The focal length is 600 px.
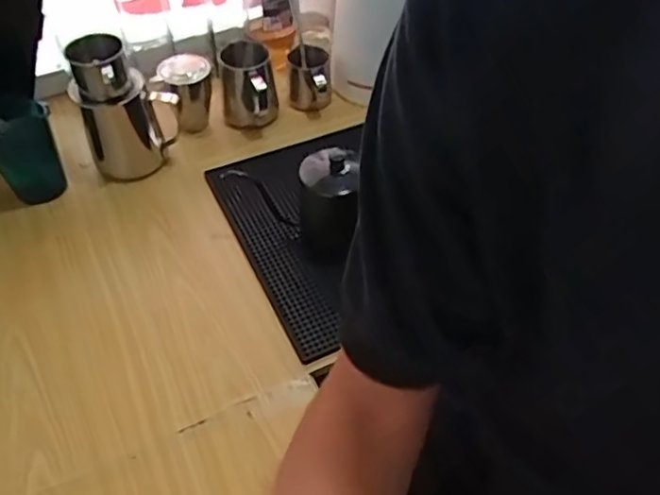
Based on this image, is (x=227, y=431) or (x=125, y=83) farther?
(x=125, y=83)

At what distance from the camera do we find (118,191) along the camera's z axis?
71.4 centimetres

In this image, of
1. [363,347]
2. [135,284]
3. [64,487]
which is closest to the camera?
[363,347]

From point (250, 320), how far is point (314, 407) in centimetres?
26.1

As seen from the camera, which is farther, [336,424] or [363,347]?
[336,424]

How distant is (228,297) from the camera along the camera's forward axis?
2.171ft

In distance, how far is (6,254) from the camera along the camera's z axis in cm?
67.9

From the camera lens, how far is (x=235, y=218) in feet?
2.312

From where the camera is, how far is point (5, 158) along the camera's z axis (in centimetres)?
70.2

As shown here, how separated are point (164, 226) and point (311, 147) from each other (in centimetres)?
21.1

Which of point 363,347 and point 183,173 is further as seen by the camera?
point 183,173

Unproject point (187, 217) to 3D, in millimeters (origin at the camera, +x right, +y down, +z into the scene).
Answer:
(-169, -35, 709)

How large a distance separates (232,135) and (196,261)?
0.637 feet

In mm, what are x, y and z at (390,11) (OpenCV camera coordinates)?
(76, -298, 755)

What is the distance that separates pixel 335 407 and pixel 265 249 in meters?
0.325

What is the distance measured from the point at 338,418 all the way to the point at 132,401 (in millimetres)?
275

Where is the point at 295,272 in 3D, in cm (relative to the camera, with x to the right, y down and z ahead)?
(-3.9, 2.8, 65.7)

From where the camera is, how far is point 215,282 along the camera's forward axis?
673 millimetres

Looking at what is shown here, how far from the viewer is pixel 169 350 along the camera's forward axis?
2.037 ft

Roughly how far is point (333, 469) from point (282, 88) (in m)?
0.676

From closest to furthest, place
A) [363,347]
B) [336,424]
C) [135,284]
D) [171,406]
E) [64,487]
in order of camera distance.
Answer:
1. [363,347]
2. [336,424]
3. [64,487]
4. [171,406]
5. [135,284]

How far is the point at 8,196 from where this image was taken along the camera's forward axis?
724 millimetres

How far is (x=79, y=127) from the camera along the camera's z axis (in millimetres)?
767
